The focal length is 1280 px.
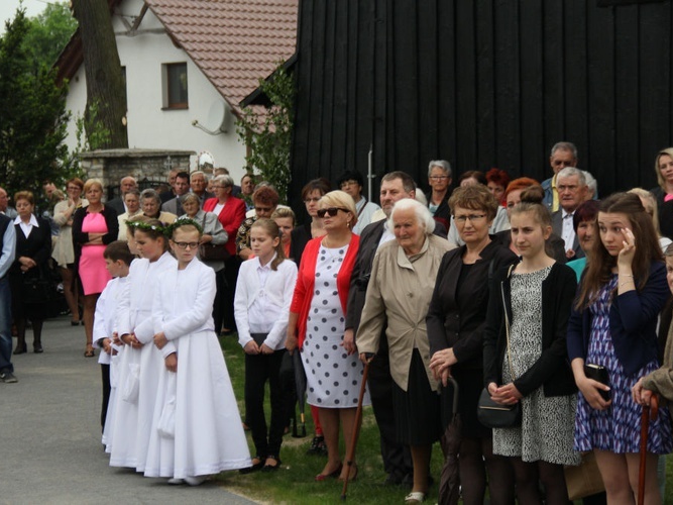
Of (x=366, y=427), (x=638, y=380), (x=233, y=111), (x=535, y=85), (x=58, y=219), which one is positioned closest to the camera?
(x=638, y=380)

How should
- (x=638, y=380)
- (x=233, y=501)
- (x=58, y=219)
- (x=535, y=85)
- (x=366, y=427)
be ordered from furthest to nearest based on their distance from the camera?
(x=58, y=219) > (x=535, y=85) > (x=366, y=427) > (x=233, y=501) > (x=638, y=380)

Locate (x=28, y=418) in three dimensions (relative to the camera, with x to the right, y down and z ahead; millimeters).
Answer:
(-2896, 1562, 12022)

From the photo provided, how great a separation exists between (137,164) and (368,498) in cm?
1559

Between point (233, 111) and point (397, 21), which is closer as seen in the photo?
point (397, 21)

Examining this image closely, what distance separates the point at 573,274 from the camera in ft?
23.3

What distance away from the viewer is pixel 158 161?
2390 cm

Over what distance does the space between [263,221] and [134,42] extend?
29.0m

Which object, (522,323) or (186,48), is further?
(186,48)

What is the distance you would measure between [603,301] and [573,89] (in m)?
6.58

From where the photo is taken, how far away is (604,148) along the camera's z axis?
12.7 meters

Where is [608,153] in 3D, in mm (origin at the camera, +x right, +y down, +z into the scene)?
(2682, -978, 12641)

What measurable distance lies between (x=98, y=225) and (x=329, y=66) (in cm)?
360

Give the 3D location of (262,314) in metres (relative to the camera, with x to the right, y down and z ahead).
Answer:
(-0.57, 0.48, 9.88)

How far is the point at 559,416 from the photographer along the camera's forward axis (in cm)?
703

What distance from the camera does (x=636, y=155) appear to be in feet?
40.7

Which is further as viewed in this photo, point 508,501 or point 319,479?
point 319,479

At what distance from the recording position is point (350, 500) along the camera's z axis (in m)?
8.64

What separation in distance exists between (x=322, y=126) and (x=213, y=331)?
7.63 m

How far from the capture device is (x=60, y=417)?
12.1 meters

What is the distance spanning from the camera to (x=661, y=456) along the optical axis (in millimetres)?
7632

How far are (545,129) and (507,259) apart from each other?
19.4ft

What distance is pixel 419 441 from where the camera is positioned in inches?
329
